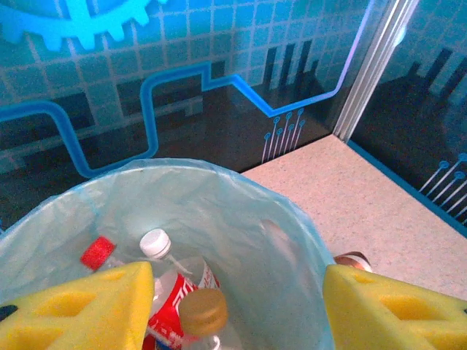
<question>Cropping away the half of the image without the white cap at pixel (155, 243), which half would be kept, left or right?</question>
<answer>left</answer>
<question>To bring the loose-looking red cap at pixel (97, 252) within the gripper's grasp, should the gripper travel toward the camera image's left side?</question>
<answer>yes</answer>
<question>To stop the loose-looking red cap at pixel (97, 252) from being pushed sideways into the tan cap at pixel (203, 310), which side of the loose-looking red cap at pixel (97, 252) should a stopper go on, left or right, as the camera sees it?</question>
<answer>right</answer>
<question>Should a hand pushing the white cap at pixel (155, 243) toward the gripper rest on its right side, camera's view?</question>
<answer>no</answer>
